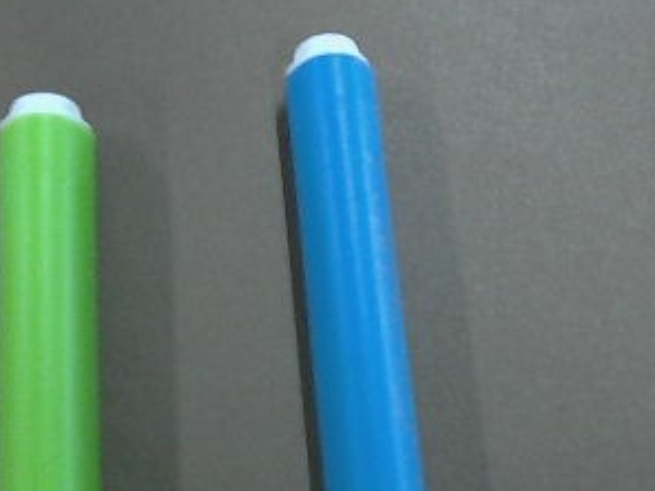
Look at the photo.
The surface at <244, 408> sits 16.8 centimeters from the camera.
The surface at <229, 392> is at a depth of 16.9 centimeters.
In this photo, of the surface at <372, 32> and the surface at <23, 485>, the more distant one is the surface at <372, 32>.
Along the camera's viewing axis, the surface at <173, 147> is 18.3 centimeters out.
From the viewpoint of this photo, the surface at <629, 32> is 19.3 centimeters away.
The surface at <649, 359> appears at a camera distance of 17.2 centimeters.
The actual distance between the surface at <649, 359> and the surface at <244, 408> is close to 6.9 centimeters.
